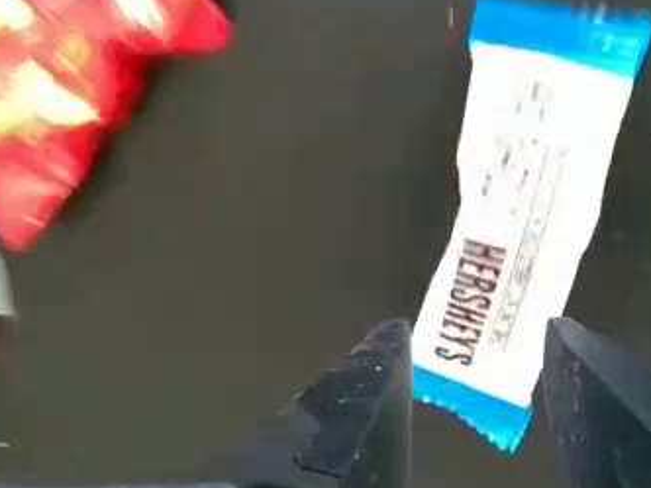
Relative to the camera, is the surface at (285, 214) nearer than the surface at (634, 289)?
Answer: Nope.
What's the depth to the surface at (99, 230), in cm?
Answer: About 17.0 centimetres.
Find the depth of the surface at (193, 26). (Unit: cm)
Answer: About 14.0 centimetres.
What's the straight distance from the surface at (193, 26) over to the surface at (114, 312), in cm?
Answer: About 7.9 centimetres.
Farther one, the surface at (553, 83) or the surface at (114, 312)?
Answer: The surface at (114, 312).
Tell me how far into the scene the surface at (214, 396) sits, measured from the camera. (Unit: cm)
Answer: About 17.6 centimetres.
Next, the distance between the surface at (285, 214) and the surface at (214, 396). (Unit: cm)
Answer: About 5.7 centimetres.
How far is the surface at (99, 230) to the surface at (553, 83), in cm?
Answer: About 11.6 centimetres.
